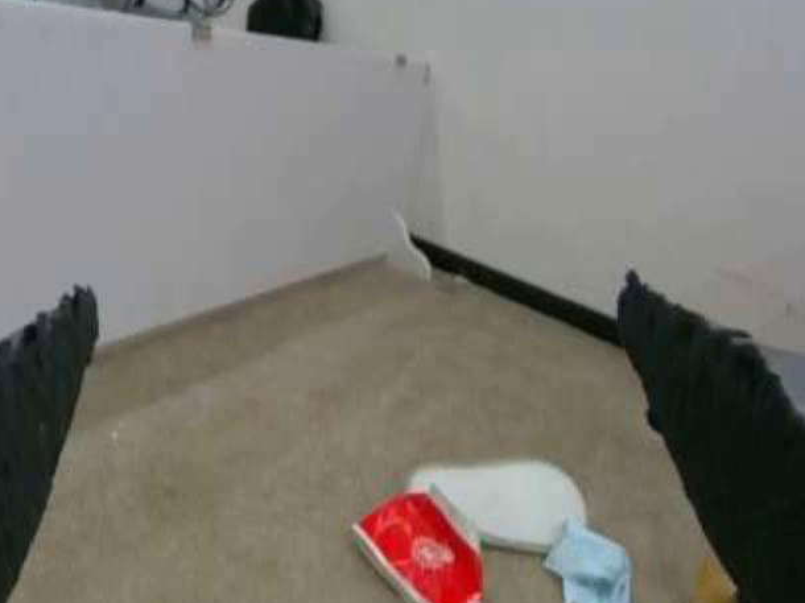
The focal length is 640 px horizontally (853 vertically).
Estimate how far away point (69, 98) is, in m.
0.910
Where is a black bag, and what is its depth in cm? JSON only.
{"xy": [289, 8], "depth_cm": 195.1}
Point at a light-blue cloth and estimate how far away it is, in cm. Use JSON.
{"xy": [593, 566], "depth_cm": 78.9}
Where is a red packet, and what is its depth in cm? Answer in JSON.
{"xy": [416, 536], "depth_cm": 76.4}
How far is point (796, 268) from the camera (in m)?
1.318
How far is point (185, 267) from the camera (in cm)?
116.2
